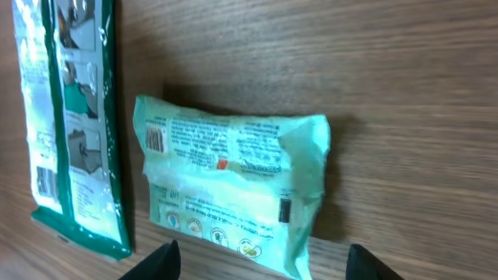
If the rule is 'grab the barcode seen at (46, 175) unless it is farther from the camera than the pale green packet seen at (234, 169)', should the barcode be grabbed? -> no
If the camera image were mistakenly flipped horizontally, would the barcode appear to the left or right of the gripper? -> right
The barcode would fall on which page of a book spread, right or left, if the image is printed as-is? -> left
